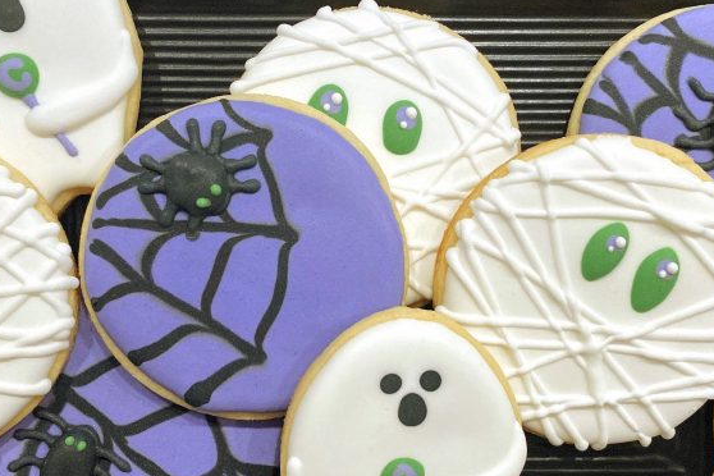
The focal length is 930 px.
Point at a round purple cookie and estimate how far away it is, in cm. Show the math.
Location: (237, 251)
Edges: (122, 358), (357, 143)
Apparent span = sqrt((357 - 122)^2 + (358 - 143)^2) = 319 px
Real span: about 7.1 cm
Distance = focal length * real span / apparent span = 930 * 7.1 / 319 = 20.7 cm
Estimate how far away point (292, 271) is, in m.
0.208
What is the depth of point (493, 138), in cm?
22.3
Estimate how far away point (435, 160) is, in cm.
21.9
